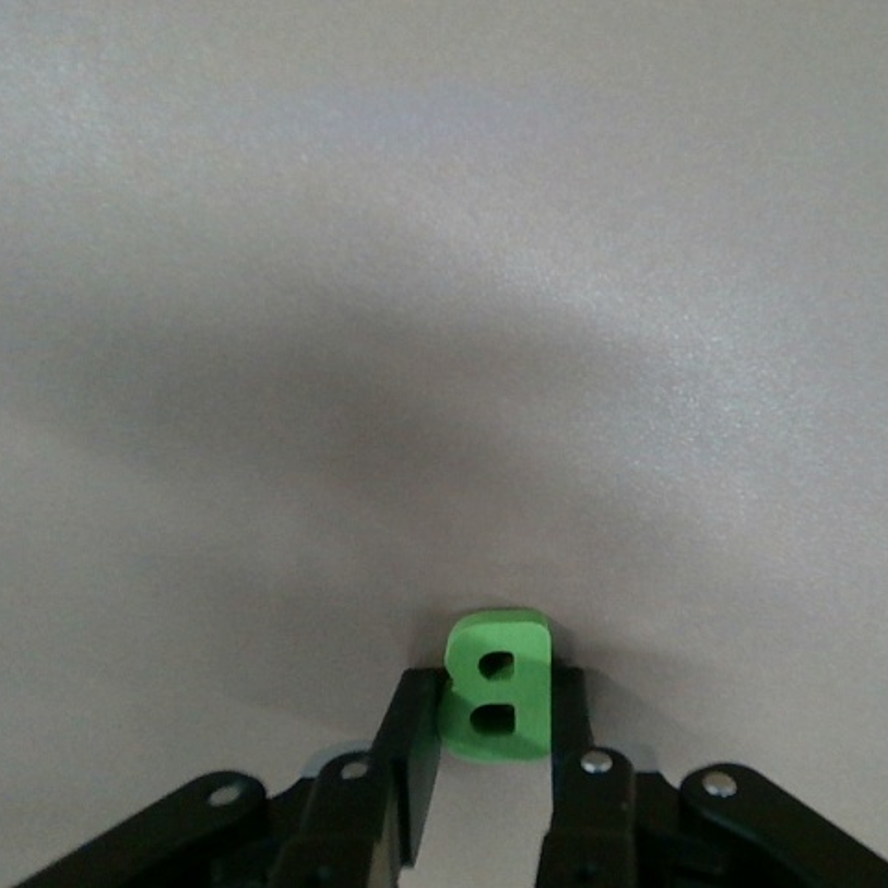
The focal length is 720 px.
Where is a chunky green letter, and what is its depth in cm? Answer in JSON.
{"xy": [496, 702], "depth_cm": 14.6}
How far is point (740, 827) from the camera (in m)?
0.099
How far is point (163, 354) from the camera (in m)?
0.145
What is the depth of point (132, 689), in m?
0.152
